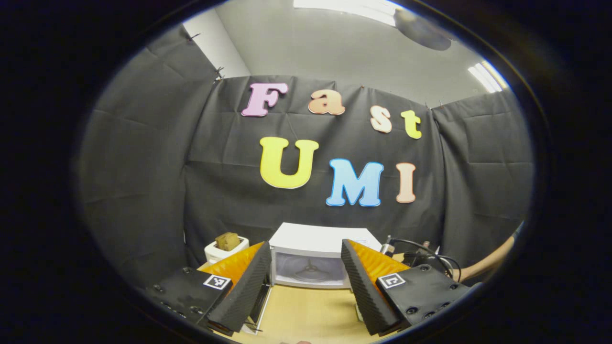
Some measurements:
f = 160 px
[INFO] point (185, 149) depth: 0.719 m
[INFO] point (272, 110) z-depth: 0.935 m
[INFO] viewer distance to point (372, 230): 0.872 m
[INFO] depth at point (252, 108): 0.918 m
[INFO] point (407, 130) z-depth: 0.978 m
